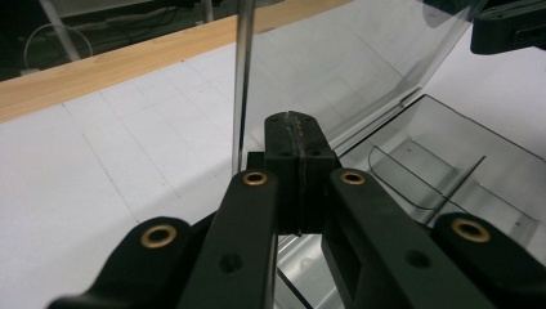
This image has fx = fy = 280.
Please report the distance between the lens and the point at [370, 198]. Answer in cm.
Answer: 6.8 cm
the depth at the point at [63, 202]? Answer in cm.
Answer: 18.8 cm
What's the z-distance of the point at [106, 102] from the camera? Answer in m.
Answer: 0.255 m
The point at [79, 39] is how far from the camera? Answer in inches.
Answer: 53.1 in
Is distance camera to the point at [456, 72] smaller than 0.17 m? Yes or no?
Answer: no
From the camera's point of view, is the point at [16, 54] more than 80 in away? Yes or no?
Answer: no
